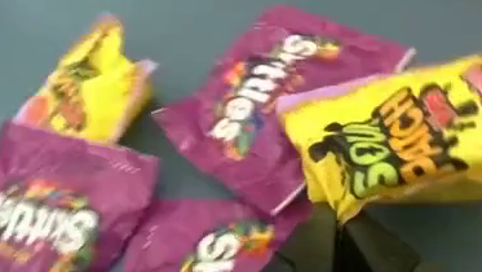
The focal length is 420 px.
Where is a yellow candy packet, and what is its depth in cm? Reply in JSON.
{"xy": [455, 131], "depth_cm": 9.6}
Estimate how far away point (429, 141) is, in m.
0.097
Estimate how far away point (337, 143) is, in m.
0.108
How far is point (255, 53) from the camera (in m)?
0.170
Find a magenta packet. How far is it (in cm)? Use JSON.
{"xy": [297, 53], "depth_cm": 16.5}
